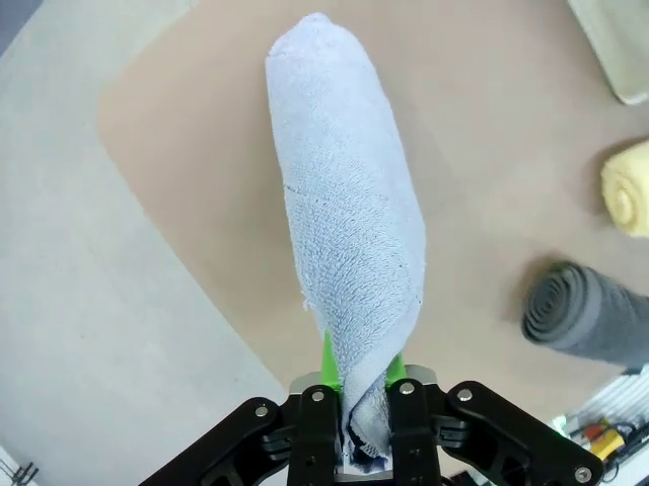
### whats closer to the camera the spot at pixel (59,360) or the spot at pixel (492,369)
spot at pixel (492,369)

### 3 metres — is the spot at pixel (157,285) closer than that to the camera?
yes

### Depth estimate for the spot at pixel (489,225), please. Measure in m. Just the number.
0.30

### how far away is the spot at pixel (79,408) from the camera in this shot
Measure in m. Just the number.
1.56

